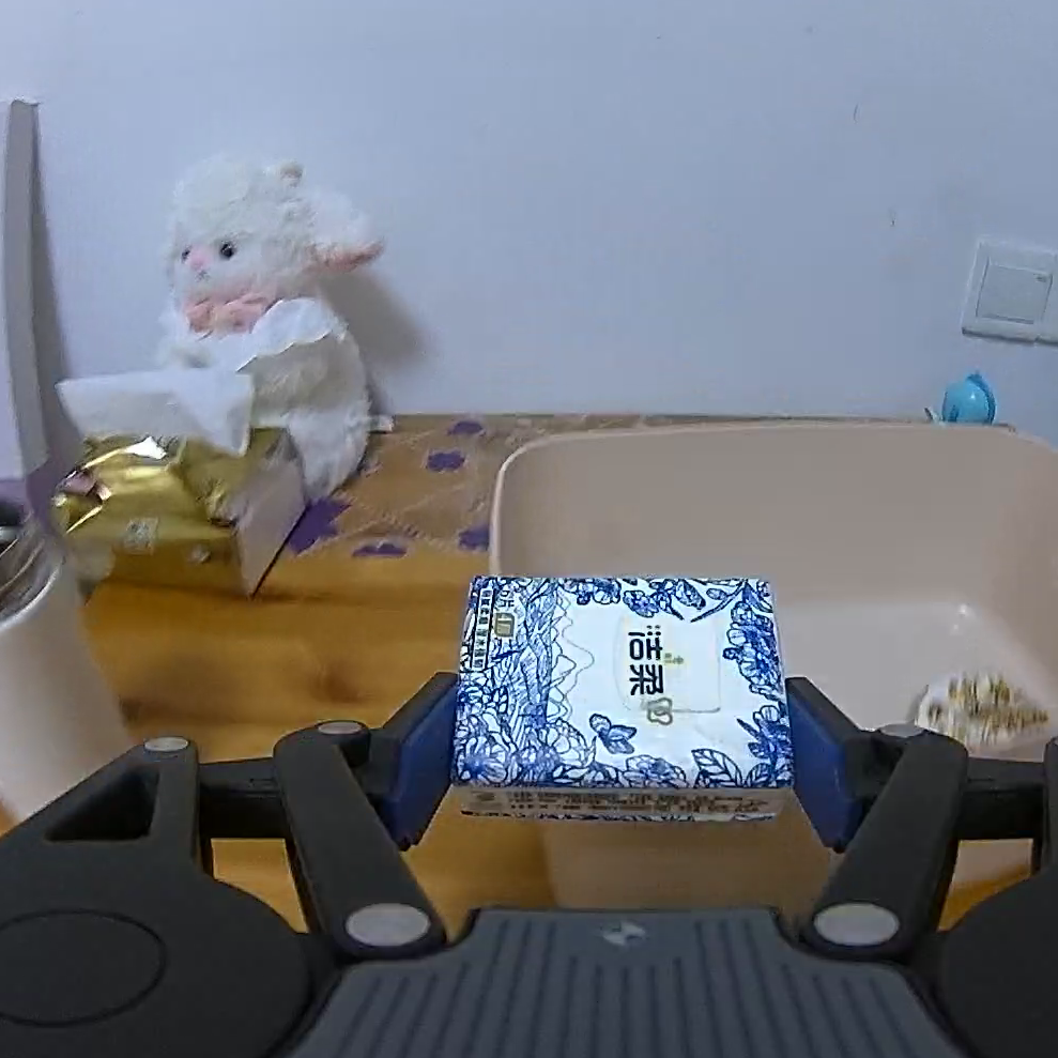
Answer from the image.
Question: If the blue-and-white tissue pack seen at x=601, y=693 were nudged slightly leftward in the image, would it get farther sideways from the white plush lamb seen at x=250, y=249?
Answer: no

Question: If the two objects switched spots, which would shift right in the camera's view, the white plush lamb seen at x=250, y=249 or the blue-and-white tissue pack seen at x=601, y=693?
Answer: the white plush lamb

